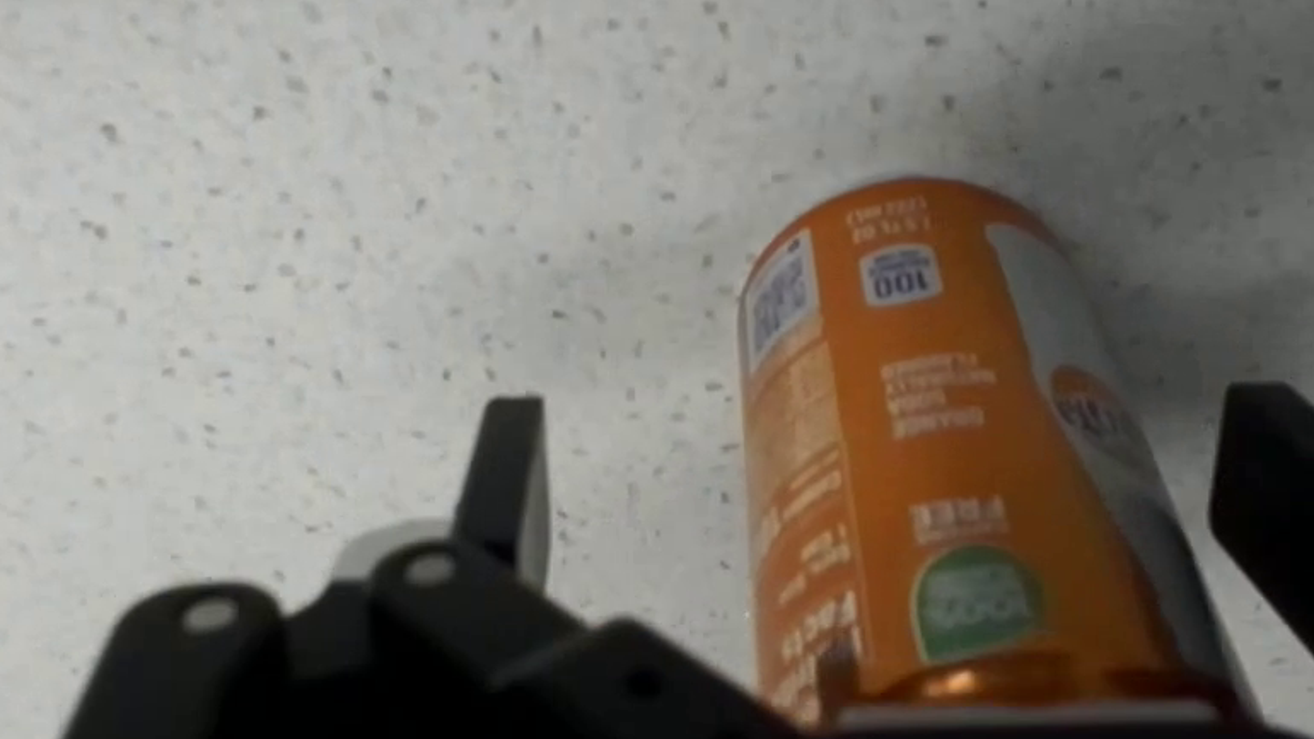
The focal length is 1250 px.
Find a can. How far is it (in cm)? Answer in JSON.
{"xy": [971, 564], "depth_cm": 13.7}
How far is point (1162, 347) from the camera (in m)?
0.221
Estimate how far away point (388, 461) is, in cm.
24.3
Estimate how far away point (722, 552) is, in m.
0.256
